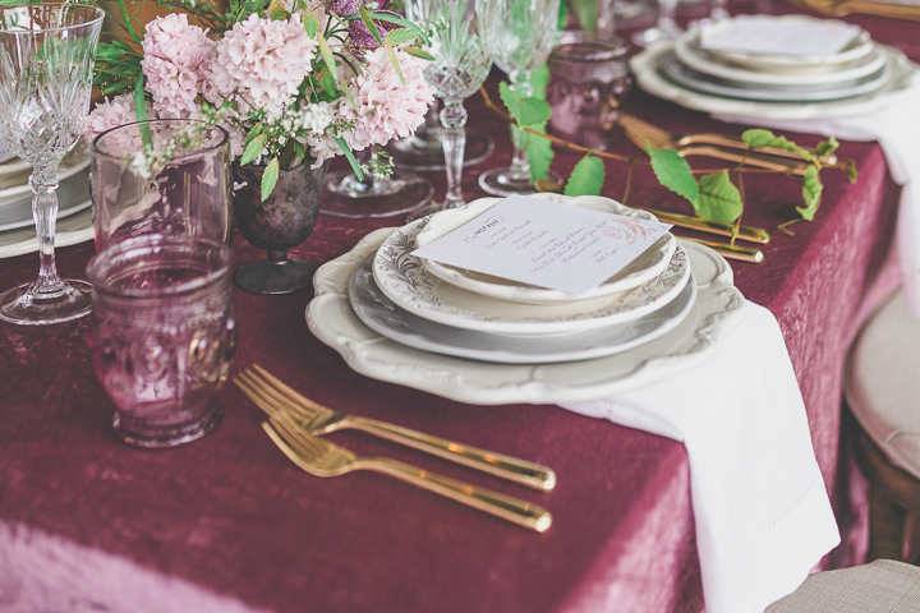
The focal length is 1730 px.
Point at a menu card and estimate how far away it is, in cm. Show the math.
Location: (546, 244)
Edges: (413, 252), (668, 229)
Span in the image = sqrt((668 - 413)^2 + (252 - 229)^2) = 256 px
True span ≈ 18.0 cm
Depth = focal length * true span / span in the image = 1730 * 18.0 / 256 = 121.6 cm
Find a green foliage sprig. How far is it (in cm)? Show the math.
Location: (666, 164)
Edges: (487, 100), (855, 179)
Span in the image = sqrt((855 - 487)^2 + (179 - 100)^2) = 376 px
True span ≈ 32.0 cm
Depth = focal length * true span / span in the image = 1730 * 32.0 / 376 = 147.2 cm
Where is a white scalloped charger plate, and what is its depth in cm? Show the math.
Location: (520, 378)
Edges: (313, 332), (727, 332)
Span in the image = 727 - 313 = 414 px
True span ≈ 26.8 cm
Depth = focal length * true span / span in the image = 1730 * 26.8 / 414 = 112.0 cm
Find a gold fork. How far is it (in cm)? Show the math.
Location: (377, 428)
Edges: (234, 382), (553, 484)
Span in the image = sqrt((553 - 234)^2 + (484 - 382)^2) = 335 px
True span ≈ 21.4 cm
Depth = focal length * true span / span in the image = 1730 * 21.4 / 335 = 110.5 cm
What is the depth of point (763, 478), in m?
1.18
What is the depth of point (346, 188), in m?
1.56
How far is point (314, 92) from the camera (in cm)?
124.6
